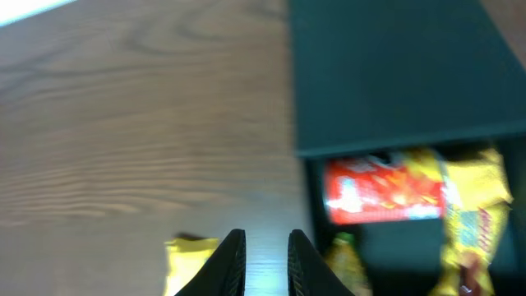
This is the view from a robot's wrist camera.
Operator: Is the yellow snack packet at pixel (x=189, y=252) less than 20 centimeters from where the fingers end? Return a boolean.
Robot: False
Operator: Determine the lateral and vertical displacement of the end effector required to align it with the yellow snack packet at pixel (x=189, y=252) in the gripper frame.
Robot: 9.5 centimeters to the left and 19.2 centimeters down
